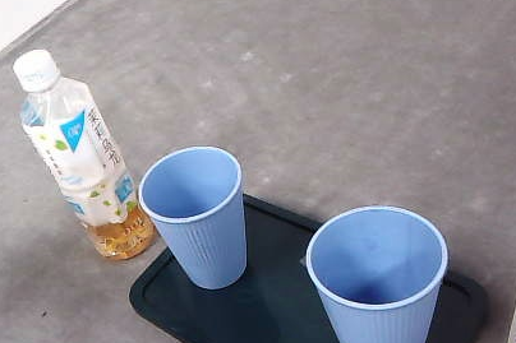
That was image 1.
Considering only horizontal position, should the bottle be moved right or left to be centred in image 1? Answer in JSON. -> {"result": "right"}
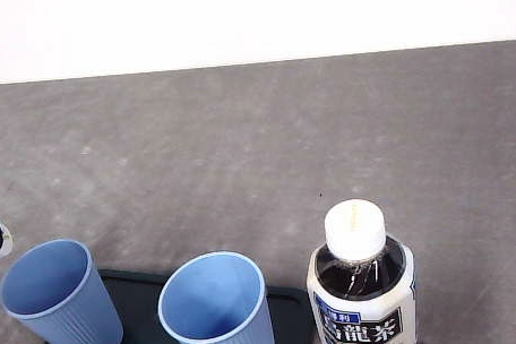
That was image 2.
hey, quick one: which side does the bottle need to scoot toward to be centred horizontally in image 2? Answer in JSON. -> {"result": "left"}
